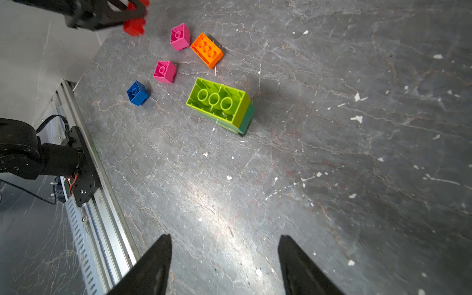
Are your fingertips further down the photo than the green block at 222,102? Yes.
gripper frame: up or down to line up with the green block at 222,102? In the gripper frame, pointing straight at the green block at 222,102 requires the gripper to move up.
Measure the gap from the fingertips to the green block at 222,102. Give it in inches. The fingertips are 4.7 inches from the green block at 222,102.
